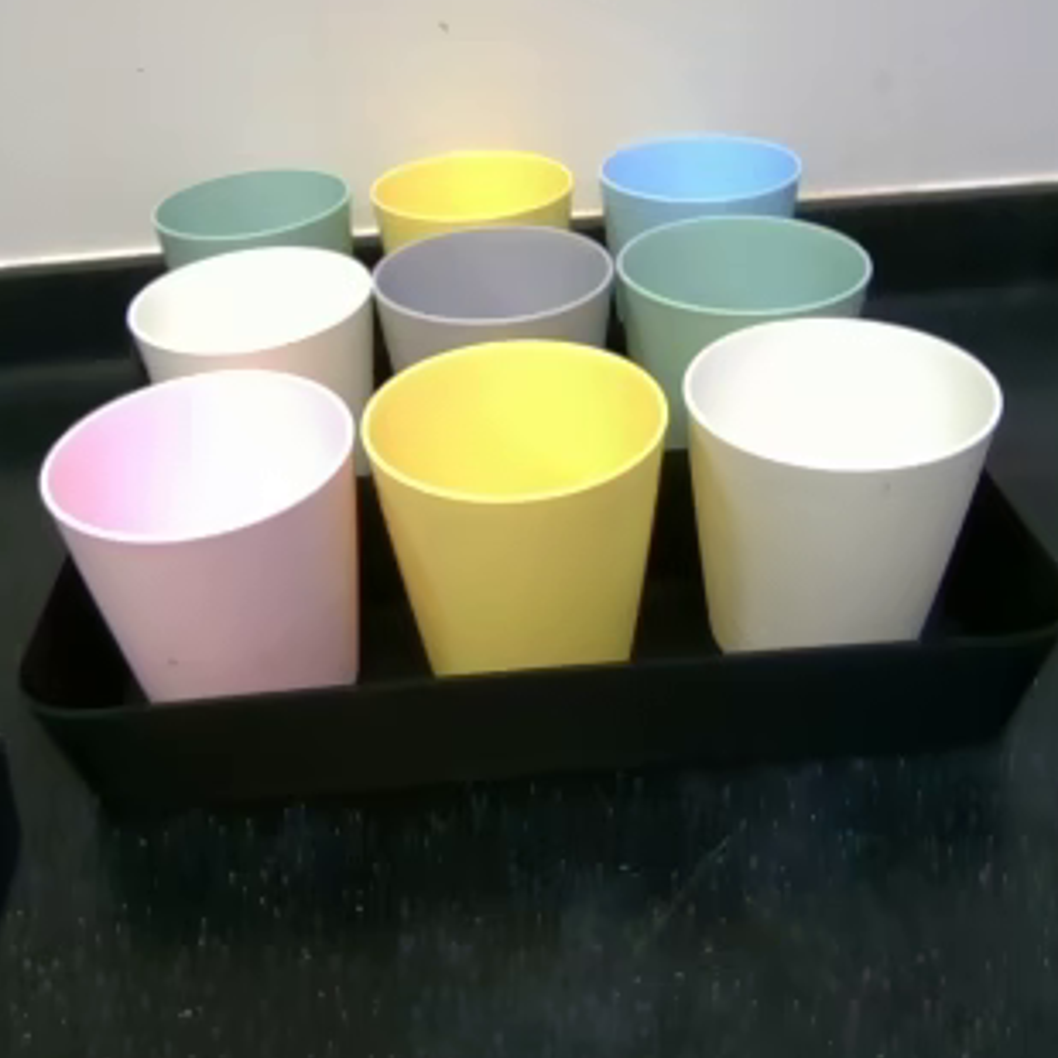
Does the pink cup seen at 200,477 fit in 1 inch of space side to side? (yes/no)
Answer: No
